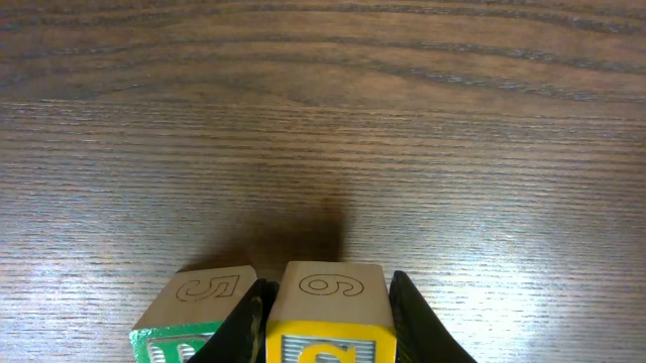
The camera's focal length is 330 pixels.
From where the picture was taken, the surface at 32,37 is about 105 mm away.
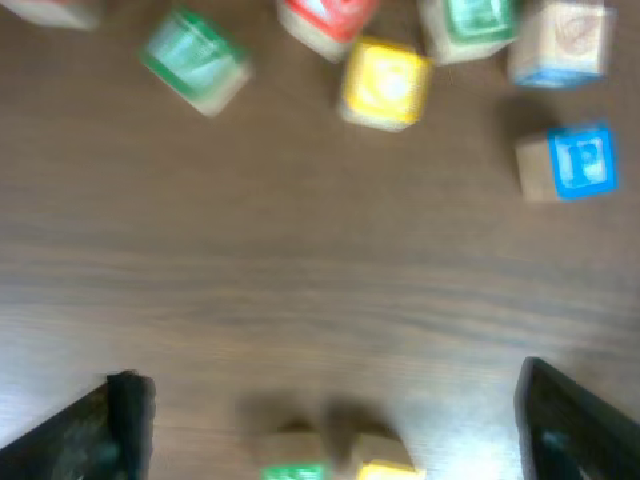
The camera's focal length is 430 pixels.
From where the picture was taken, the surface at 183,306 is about 241 mm away.
